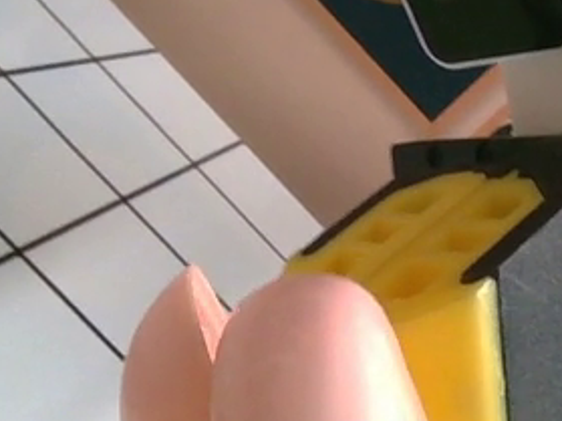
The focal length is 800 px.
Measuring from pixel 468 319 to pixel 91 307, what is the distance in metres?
0.313

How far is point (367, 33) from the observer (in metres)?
0.687

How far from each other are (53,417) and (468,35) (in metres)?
0.251

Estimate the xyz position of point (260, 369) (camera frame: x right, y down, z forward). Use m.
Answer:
(-0.002, 0.017, 0.083)

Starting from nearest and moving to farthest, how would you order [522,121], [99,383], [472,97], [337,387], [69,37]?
[337,387], [522,121], [99,383], [69,37], [472,97]

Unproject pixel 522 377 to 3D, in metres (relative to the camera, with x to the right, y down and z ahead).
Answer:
(0.038, 0.027, 0.122)

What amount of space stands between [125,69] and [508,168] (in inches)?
19.09

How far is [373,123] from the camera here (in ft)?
2.308

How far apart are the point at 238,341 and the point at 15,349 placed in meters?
0.290

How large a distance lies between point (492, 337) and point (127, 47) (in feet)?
1.819

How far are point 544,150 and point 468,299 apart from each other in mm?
52

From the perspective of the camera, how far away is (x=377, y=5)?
679mm

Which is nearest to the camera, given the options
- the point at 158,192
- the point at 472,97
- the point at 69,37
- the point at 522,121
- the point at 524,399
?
the point at 524,399

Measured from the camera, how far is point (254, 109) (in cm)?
73.3

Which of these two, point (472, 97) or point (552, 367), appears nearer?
point (552, 367)

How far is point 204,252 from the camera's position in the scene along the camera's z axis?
0.509 m

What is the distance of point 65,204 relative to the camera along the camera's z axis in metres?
0.447

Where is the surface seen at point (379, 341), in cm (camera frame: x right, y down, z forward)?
(1.1, 1.5, 8.8)

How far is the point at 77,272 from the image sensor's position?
0.414 metres

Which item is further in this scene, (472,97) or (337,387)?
(472,97)

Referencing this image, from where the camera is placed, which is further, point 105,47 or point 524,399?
point 105,47

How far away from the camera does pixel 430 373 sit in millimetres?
118

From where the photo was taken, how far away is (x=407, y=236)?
14.5 centimetres
